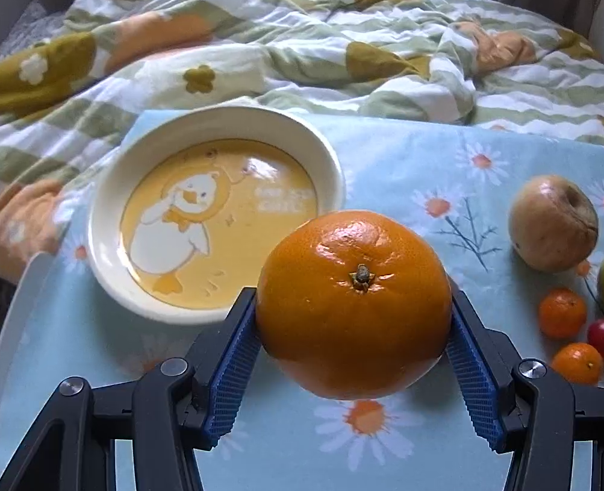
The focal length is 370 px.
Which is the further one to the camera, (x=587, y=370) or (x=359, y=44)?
(x=359, y=44)

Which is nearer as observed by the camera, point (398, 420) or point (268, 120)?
point (398, 420)

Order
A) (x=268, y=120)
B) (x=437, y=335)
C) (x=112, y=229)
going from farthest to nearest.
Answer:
(x=268, y=120) > (x=112, y=229) > (x=437, y=335)

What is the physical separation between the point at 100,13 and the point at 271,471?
108.0 cm

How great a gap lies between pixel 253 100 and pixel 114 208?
0.451 metres

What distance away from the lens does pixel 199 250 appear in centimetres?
26.3

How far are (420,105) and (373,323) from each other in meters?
0.518

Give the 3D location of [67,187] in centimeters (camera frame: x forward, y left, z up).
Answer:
(57.9, 43.7, 9.0)

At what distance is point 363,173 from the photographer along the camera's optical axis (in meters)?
0.303

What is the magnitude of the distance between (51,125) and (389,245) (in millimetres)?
776

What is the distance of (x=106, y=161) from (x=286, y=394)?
573 millimetres

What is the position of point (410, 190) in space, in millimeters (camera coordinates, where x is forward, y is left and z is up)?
(290, -88, 44)

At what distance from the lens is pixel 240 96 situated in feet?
2.193

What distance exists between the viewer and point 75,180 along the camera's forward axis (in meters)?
0.589

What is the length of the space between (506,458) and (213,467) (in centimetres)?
17.4

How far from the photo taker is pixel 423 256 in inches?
3.79

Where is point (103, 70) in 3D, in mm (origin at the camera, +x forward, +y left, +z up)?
(679, 462, 369)

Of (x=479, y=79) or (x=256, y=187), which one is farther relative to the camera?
(x=479, y=79)

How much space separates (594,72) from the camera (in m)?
0.663

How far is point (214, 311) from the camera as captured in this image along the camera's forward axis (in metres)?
0.206

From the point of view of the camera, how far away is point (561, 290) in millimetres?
204

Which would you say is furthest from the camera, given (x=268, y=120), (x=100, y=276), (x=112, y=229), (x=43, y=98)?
(x=43, y=98)

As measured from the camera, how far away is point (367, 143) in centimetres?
32.2
